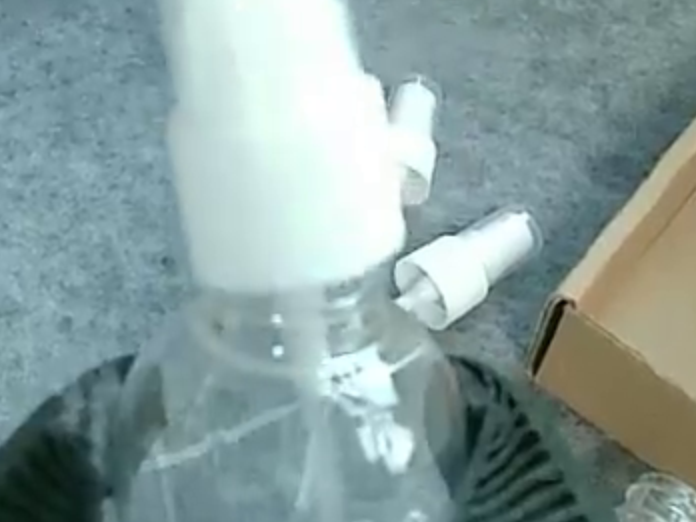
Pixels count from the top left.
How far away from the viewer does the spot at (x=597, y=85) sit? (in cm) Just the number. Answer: 32.2
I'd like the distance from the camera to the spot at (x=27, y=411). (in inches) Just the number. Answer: 9.6
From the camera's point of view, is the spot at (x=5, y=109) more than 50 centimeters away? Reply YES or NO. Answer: NO
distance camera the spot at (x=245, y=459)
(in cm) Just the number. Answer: 9.8
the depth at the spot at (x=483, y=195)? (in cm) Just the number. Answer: 29.3
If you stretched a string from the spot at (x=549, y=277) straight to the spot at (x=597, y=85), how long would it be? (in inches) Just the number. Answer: 3.4
